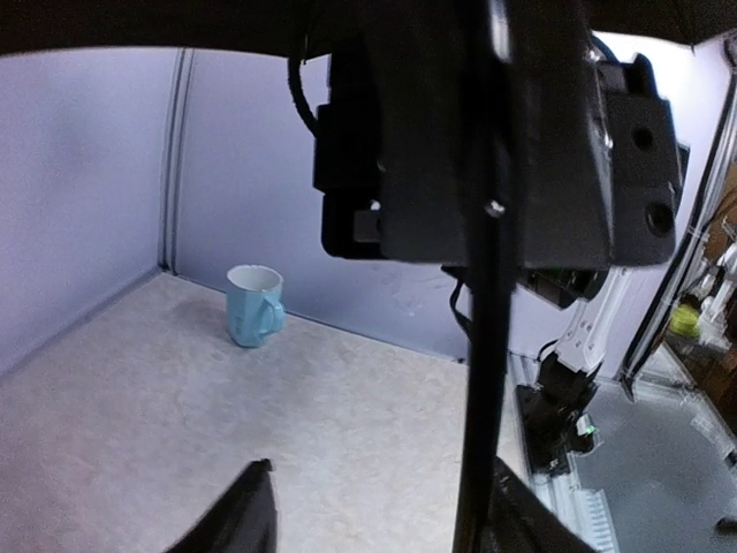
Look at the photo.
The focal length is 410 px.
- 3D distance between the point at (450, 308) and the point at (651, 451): 0.471 meters
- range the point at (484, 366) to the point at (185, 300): 0.720 meters
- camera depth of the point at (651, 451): 0.550 meters
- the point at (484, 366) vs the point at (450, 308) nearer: The point at (484, 366)
